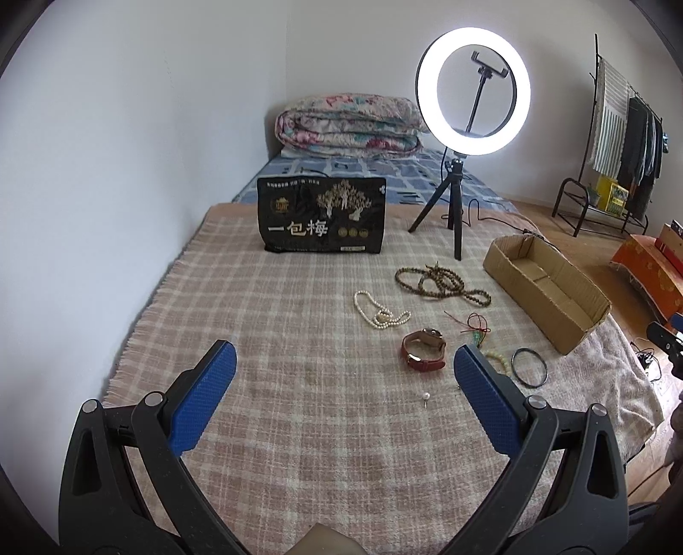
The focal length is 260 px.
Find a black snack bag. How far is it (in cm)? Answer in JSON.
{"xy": [304, 212], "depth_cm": 47.3}
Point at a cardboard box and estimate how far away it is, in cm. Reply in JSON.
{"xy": [560, 299], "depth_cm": 39.2}
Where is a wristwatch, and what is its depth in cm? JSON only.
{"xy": [427, 336], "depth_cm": 33.0}
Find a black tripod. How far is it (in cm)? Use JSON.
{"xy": [453, 180], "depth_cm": 47.7}
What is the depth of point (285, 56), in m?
1.179
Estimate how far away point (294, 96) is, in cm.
136.9
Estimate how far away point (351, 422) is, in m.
0.253
